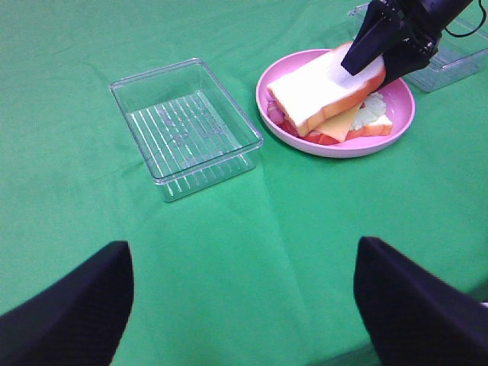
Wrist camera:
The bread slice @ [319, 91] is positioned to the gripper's right.
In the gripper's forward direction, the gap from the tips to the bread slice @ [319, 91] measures 37.5 centimeters.
